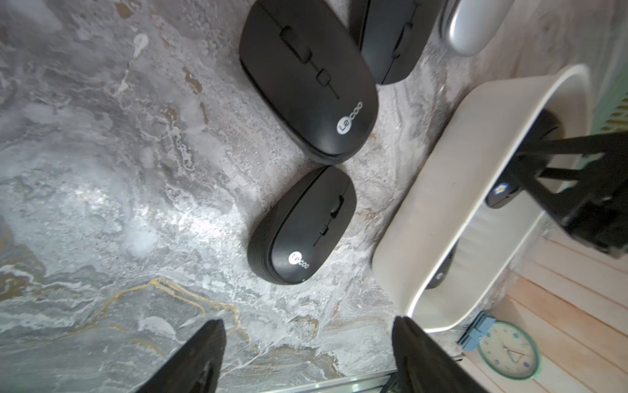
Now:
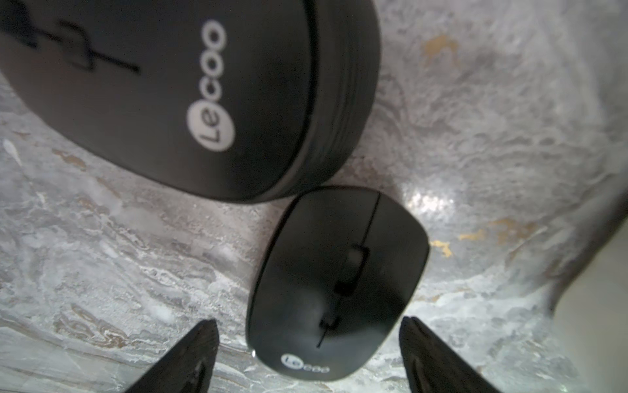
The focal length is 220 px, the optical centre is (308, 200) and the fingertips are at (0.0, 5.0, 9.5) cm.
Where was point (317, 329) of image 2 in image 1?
[317, 234]
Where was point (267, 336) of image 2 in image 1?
[287, 239]
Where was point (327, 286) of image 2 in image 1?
[327, 212]
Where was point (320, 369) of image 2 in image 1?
[305, 264]
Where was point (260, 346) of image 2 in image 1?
[279, 246]
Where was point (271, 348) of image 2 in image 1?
[287, 248]
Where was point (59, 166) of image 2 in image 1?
[176, 79]
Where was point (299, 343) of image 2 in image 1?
[304, 243]
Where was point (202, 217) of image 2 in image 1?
[254, 162]
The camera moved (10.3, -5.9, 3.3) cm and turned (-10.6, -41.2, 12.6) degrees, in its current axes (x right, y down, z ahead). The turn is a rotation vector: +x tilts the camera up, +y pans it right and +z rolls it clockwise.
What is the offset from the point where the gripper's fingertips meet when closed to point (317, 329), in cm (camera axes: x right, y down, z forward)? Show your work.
Same point in image 1: (317, 234)
Lens distortion: small
Corrected for the turn = (317, 234) rotated by (10.6, 41.2, -12.6) degrees = (521, 170)
Parallax in x = 521 − 317 = 204 px
Pixels from centre = 521 − 308 = 213 px
Depth = (focal length × move right − pixels from centre × move ahead) / parallax = (220 × 10.3 − 213 × 3.3) / 204 = (2266 − 702.9) / 204 = 1563.1 / 204 = 7.7 cm
Right of the camera ≈ 0.3 cm
Down from the camera ≈ 4.2 cm
From the fingertips = (right, down, depth) − fingertips = (0.3, 4.2, 7.7) − (0.0, 5.0, 9.5) = (0.3, -0.8, -1.8) cm
Would closing now pinch that exact spot? maybe
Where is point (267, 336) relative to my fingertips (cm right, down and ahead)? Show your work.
Same point in image 1: (287, 239)
Lens distortion: small
Corrected for the turn = (287, 239) rotated by (10.6, 41.2, -12.6) degrees = (471, 184)
Parallax in x = 471 − 267 = 204 px
Pixels from centre = 471 − 308 = 163 px
Depth = (focal length × move right − pixels from centre × move ahead) / parallax = (220 × 10.3 − 163 × 3.3) / 204 = (2266 − 537.9) / 204 = 1728.1 / 204 = 8.5 cm
Right of the camera ≈ -1.6 cm
Down from the camera ≈ 4.9 cm
From the fingertips = (right, down, depth) − fingertips = (-1.6, 4.9, 8.5) − (0.0, 5.0, 9.5) = (-1.6, -0.1, -1.0) cm
Would closing now pinch that exact spot? yes
